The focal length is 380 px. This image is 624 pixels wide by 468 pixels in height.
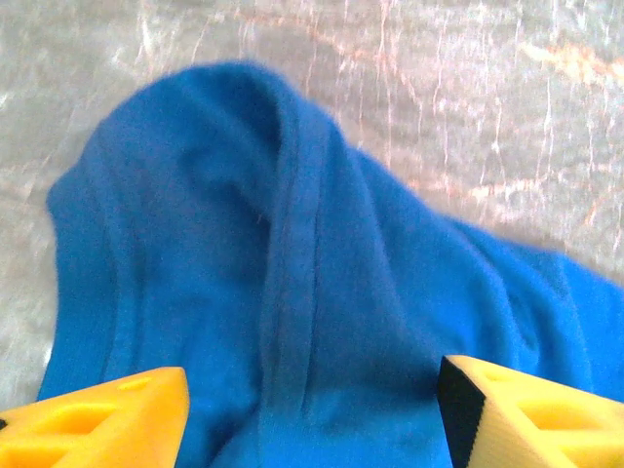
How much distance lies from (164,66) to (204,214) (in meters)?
0.045

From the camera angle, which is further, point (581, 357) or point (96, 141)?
point (581, 357)

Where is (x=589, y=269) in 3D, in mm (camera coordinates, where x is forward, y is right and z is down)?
(163, 121, 15)

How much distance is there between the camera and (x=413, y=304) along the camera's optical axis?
119mm

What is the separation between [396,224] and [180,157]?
2.62 inches

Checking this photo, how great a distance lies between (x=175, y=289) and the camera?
0.118m

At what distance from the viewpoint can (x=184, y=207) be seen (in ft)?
0.365

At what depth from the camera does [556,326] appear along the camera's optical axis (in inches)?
5.11

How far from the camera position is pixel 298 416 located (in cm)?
10.8

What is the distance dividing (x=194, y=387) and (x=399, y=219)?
0.086m

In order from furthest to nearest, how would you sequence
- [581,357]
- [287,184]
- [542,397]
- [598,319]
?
[598,319] > [581,357] > [287,184] > [542,397]

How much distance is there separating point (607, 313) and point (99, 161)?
19.3cm

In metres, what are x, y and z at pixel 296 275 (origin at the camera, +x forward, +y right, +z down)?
(0.102, -0.003, 0.011)

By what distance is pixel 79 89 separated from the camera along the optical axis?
4.27 inches

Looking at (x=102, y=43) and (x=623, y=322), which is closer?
(x=102, y=43)

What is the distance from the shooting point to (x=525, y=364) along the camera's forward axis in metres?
0.128

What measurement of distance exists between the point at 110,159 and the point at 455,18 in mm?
121

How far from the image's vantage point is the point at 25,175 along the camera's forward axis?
109 millimetres

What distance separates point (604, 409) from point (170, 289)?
0.355 ft

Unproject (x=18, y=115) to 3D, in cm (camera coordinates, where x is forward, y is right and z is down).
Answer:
(10.6, -8.1, -3.3)

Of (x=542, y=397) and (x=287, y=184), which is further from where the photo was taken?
(x=287, y=184)

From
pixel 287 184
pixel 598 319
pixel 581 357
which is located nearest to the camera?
pixel 287 184

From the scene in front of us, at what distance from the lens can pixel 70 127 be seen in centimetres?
10.9
